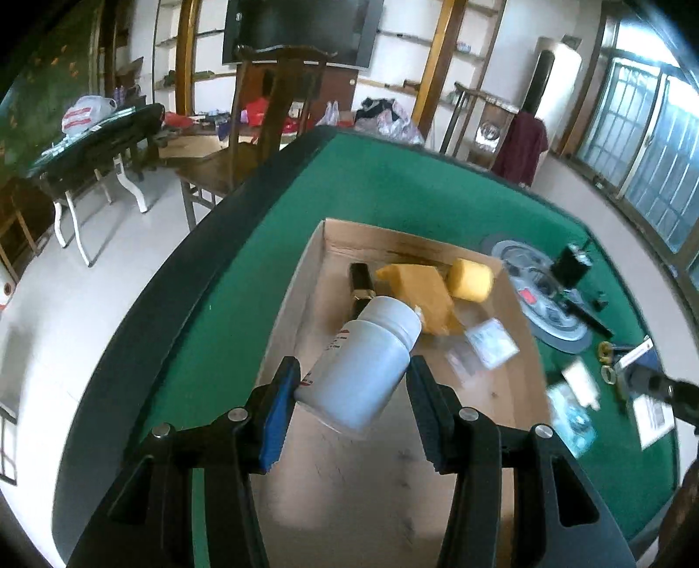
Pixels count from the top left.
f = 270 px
Euclidean the point at (403,447)–the point at (572,262) (centimetres) ... 36.1
Euclidean the point at (182,244)–the point at (341,247) (centimetres) ... 17.0
Euclidean the point at (375,147)–the point at (423,164) (centimetres) ... 11.3
the point at (448,379) distance from lens (centimetres) ... 19.3
farther item, the point at (182,244) vs the point at (375,147) ... point at (375,147)
nearer to lens (the point at (423,164) / the point at (403,447)) ... point at (403,447)
more remote of the point at (572,262) and the point at (341,247) ... point at (572,262)
